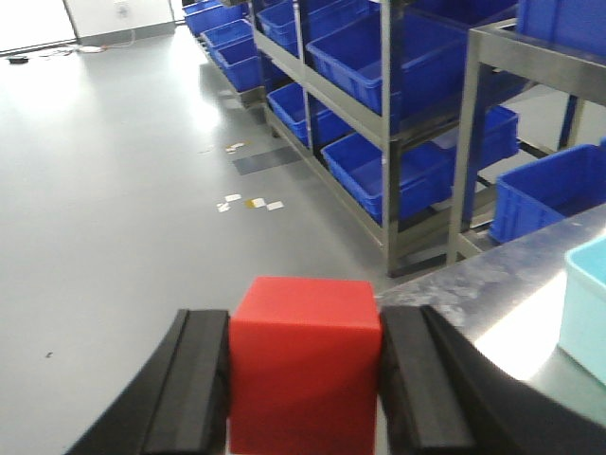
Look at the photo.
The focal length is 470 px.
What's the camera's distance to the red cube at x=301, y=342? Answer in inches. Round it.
4 in

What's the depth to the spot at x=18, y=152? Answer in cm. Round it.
268 cm

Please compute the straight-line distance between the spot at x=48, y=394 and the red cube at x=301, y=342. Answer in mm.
1507 mm

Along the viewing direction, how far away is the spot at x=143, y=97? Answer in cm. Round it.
320 cm

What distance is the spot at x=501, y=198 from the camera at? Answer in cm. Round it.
116 cm

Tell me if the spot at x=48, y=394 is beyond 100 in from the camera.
nope

